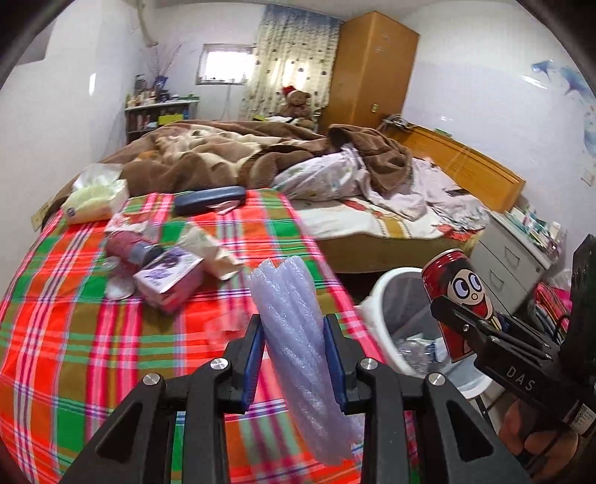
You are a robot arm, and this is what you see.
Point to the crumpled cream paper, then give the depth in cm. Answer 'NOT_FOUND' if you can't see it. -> 216,253, 24.7 centimetres
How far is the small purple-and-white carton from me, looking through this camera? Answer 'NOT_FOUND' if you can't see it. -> About 21.1 centimetres from the camera.
